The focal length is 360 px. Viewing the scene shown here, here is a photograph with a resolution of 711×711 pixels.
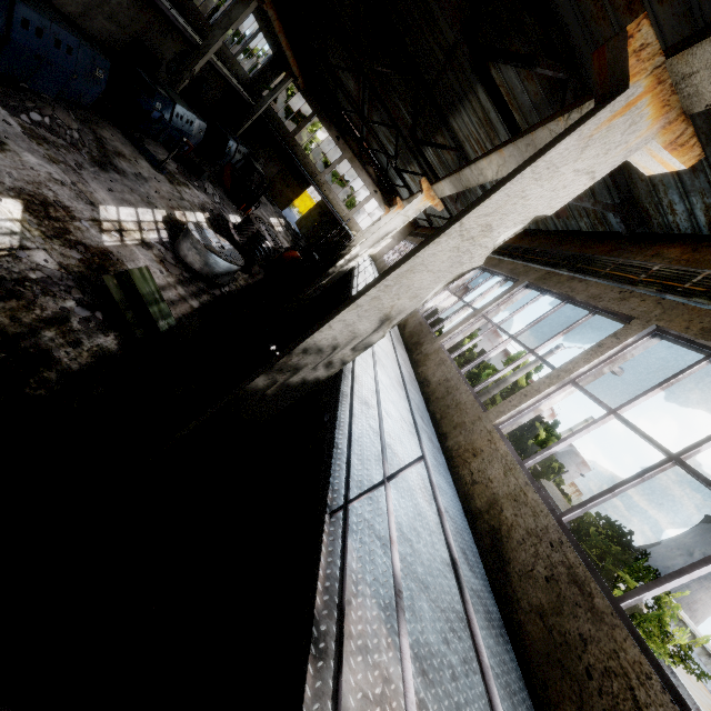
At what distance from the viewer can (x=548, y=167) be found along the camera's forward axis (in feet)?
10.1

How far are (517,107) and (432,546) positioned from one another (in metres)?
9.52

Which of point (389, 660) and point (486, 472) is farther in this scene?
point (486, 472)

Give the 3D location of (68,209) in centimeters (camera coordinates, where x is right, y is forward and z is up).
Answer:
(-673, 833, 342)

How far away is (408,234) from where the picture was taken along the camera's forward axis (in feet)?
109

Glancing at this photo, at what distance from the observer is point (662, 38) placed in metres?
4.54

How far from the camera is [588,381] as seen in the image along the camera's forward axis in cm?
534

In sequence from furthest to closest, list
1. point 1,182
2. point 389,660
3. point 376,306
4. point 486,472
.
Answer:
point 1,182 > point 486,472 > point 376,306 > point 389,660

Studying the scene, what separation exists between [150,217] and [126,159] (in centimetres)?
309

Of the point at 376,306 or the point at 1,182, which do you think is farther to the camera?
the point at 1,182

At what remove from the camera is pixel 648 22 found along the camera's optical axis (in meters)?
2.73

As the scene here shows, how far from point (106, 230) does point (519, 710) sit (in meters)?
11.5

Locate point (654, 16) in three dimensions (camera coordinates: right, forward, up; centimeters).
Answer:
(376, 446, 426)

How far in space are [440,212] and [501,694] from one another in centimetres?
2322

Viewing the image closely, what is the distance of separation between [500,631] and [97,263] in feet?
31.9

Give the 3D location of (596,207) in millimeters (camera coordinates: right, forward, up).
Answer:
(4577, 6766, 2823)

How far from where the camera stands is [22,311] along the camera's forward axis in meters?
5.83

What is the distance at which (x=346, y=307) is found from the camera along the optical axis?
363 cm

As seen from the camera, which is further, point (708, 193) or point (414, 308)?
point (708, 193)

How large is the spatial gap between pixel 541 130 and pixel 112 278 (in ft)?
25.9

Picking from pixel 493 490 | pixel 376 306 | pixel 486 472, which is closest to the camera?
pixel 376 306

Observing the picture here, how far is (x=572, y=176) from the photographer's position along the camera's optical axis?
3.10 metres

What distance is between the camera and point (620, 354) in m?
5.11
